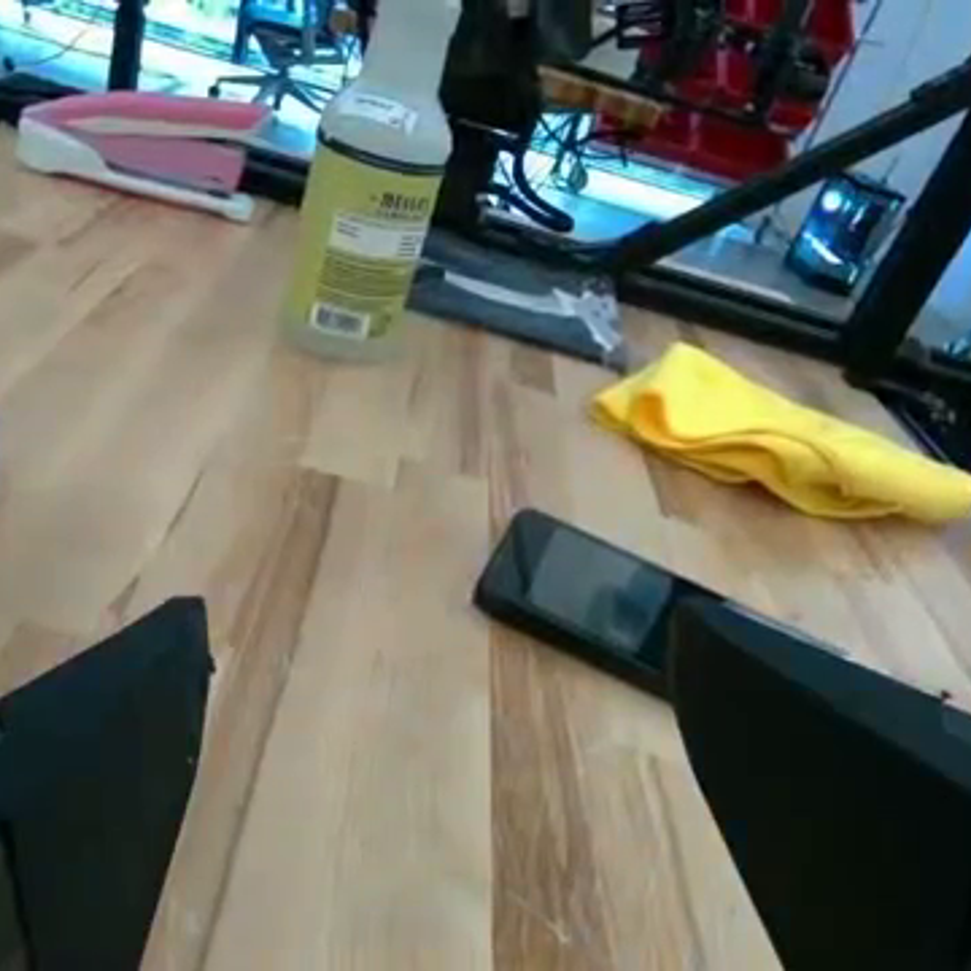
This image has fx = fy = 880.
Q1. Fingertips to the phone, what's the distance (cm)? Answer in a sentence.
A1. The phone lies roughly 28.9 cm from the fingertips.

